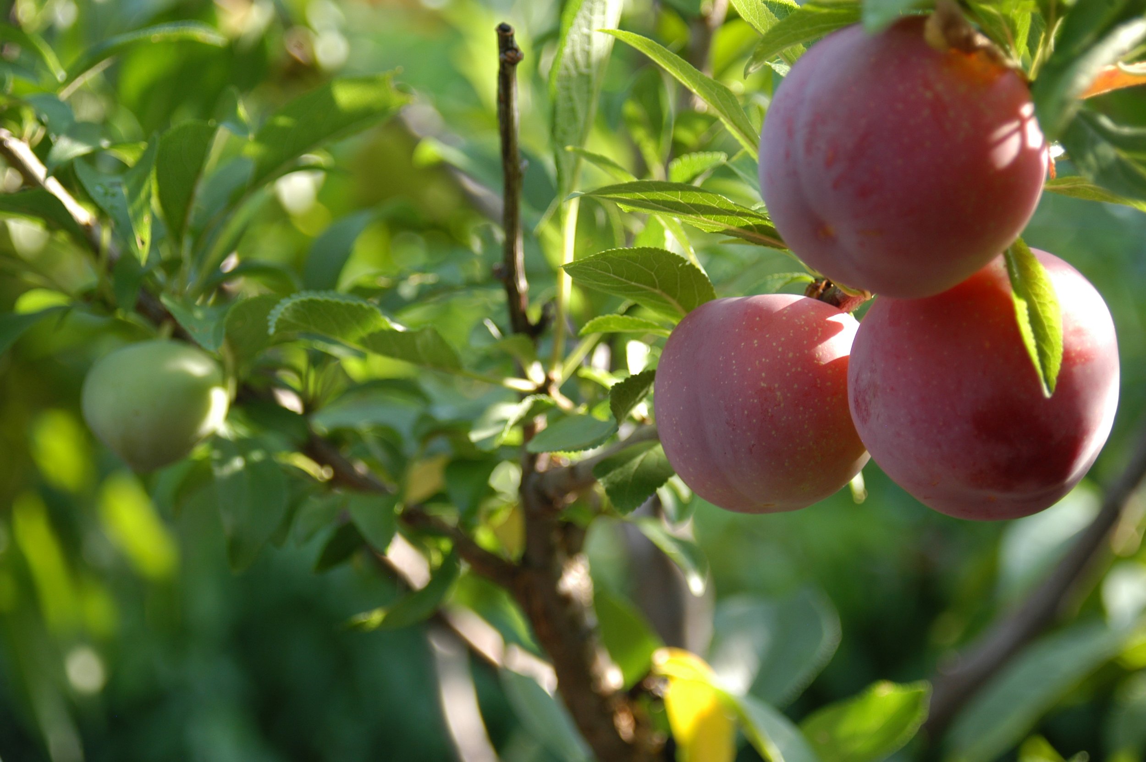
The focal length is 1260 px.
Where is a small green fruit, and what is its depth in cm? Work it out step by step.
Pixel: (154, 401)
Endpoints: (84, 412), (226, 389)
Size in pixels = sqrt((226 - 84)**2 + (412 - 389)**2) = 144 px
Actual size ~ 3.8 cm
Distance = focal length * actual size / size in pixels = 1260 * 3.8 / 144 = 33.2 cm
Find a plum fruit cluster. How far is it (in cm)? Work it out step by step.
Pixel: (940, 313)
Endpoints: (844, 485), (922, 21)
Size in pixels = sqrt((922 - 844)**2 + (485 - 21)**2) = 471 px
Actual size ~ 7.9 cm
Distance = focal length * actual size / size in pixels = 1260 * 7.9 / 471 = 21.1 cm
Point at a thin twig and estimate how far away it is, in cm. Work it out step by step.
Pixel: (511, 180)
Endpoints: (504, 24), (518, 331)
Size in pixels = sqrt((518 - 504)**2 + (331 - 24)**2) = 307 px
Actual size ~ 6.9 cm
Distance = focal length * actual size / size in pixels = 1260 * 6.9 / 307 = 28.3 cm
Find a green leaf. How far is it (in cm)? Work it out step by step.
Pixel: (692, 207)
Endpoints: (585, 194), (784, 244)
Size in pixels = sqrt((784 - 585)**2 + (244 - 194)**2) = 205 px
Actual size ~ 3.9 cm
Distance = focal length * actual size / size in pixels = 1260 * 3.9 / 205 = 24.0 cm
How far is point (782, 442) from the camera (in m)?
0.24
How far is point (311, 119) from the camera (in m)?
0.33
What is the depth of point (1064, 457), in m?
0.21
